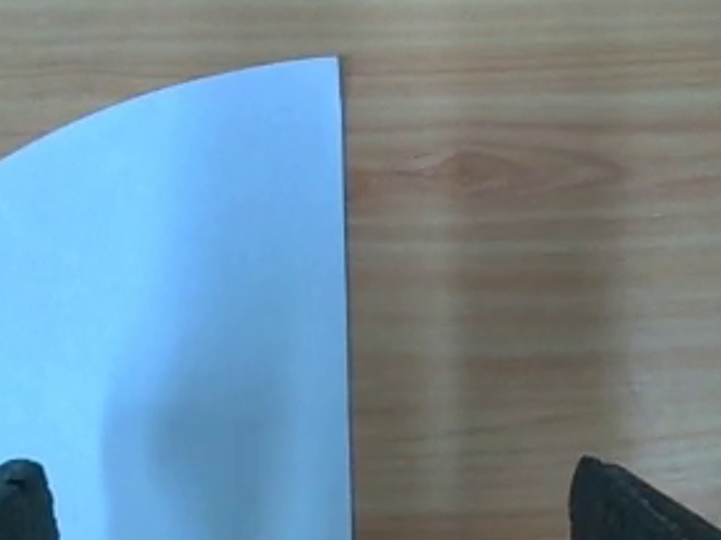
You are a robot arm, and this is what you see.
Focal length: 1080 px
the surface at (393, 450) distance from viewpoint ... 16.7 centimeters.
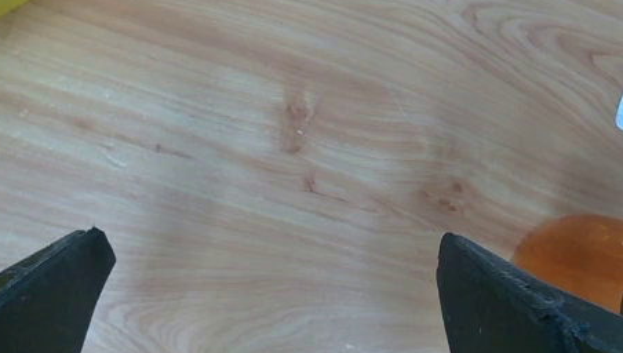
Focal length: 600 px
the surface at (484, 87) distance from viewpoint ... 32.3 centimeters.
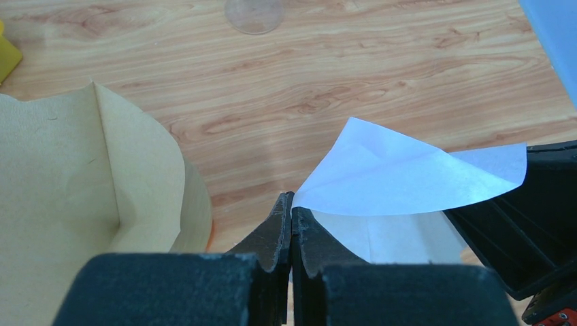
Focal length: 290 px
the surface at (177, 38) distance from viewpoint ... 40.8 centimeters.
